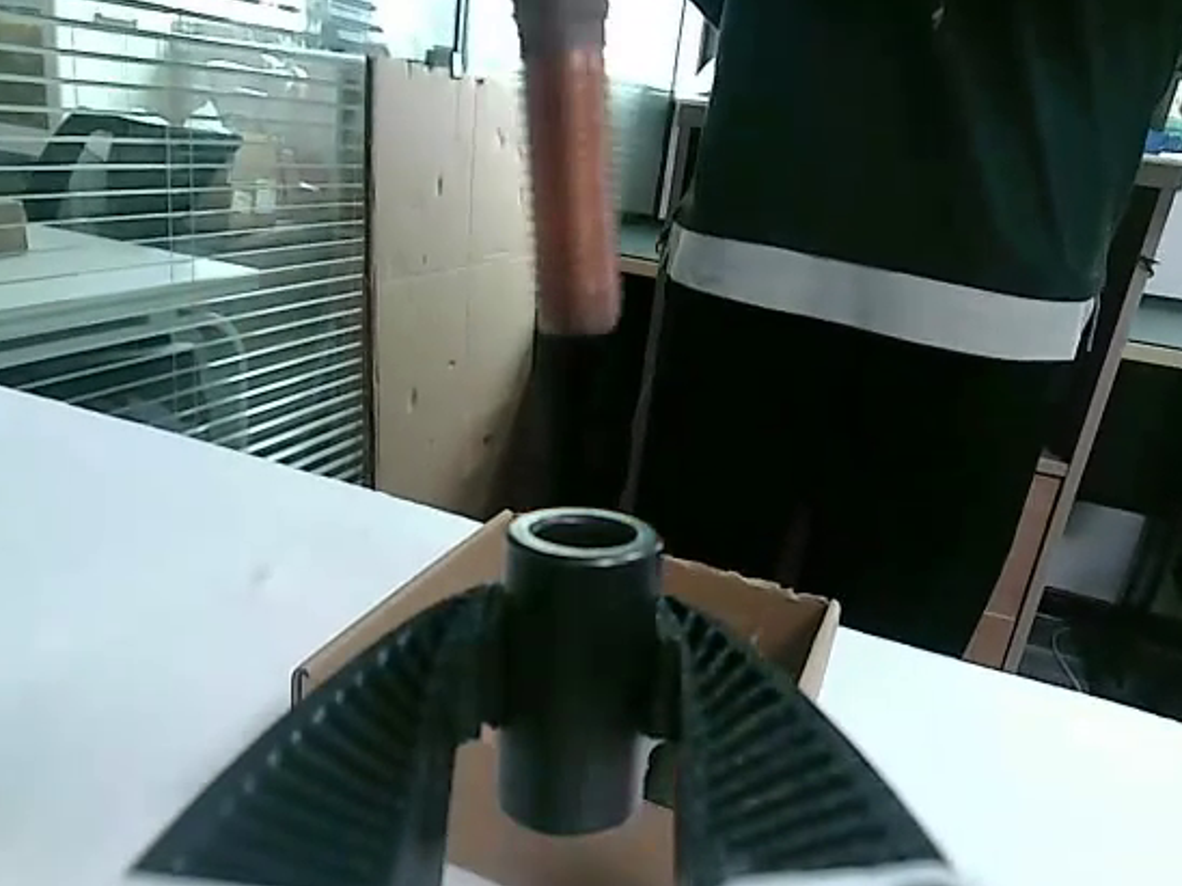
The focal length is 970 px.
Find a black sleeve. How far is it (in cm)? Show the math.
Position in the image: (581, 710)
Endpoints: (582, 509), (582, 835)
Size in the image = 835 - 509 = 326 px
True size ~ 4.5 cm
Distance = focal length * true size / size in the image = 970 * 4.5 / 326 = 13.4 cm
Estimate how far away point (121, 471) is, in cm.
56.9
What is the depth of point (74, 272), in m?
0.90
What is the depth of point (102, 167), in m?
0.90
